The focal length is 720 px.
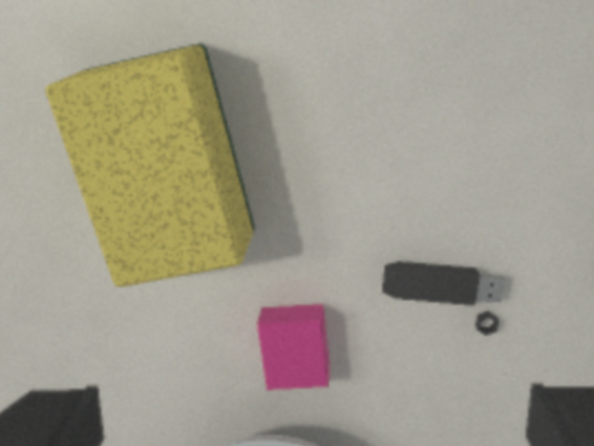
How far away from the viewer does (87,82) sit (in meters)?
0.266

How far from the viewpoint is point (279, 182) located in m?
0.315

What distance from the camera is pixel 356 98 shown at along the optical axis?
299mm

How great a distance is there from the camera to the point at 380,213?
0.316 m

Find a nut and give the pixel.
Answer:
[486,316]

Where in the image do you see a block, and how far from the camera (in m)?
(294,347), 0.324 m

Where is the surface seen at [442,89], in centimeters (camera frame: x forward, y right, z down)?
(29.5, 6.0, -5.5)

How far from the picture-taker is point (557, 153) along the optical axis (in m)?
0.300

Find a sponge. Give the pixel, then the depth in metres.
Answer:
[155, 164], 0.275 metres

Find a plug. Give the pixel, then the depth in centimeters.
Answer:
[440,283], 31.5 centimeters

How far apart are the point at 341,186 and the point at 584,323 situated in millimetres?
130

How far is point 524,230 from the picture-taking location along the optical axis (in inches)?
12.35

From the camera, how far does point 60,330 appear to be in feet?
1.153

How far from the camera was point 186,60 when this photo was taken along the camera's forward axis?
0.860ft

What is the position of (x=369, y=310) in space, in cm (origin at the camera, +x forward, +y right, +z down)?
(33.4, 3.4, 4.1)
